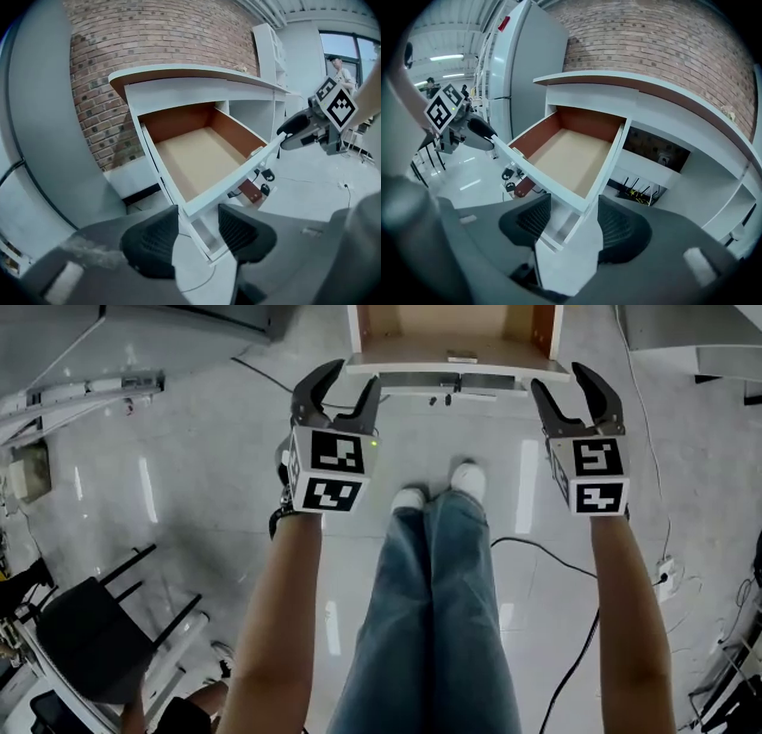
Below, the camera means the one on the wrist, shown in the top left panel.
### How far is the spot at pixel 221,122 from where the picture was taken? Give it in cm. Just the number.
36.6

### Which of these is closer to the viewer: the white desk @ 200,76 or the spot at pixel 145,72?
spot at pixel 145,72

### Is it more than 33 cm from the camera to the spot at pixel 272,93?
Yes.

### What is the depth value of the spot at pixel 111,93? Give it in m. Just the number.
0.520

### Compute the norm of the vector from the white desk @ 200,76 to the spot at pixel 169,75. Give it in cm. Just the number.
9.4

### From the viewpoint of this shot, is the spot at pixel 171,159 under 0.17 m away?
No.

